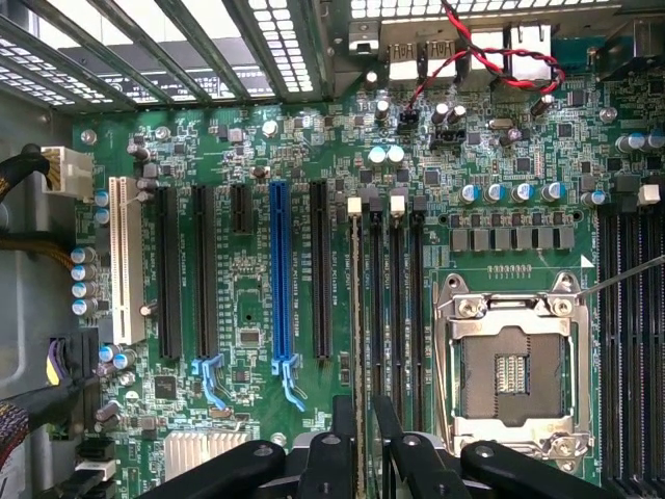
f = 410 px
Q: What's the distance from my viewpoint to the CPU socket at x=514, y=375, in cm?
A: Looks like 20.8 centimetres.
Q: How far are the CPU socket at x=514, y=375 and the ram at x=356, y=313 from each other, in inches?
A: About 3.5 inches apart.
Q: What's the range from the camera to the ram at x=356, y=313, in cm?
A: Estimated at 19.4 centimetres.
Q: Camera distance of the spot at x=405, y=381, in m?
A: The depth is 0.212 metres.
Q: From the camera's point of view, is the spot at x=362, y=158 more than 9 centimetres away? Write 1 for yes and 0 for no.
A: 1
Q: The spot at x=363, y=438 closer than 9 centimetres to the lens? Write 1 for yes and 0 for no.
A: 0
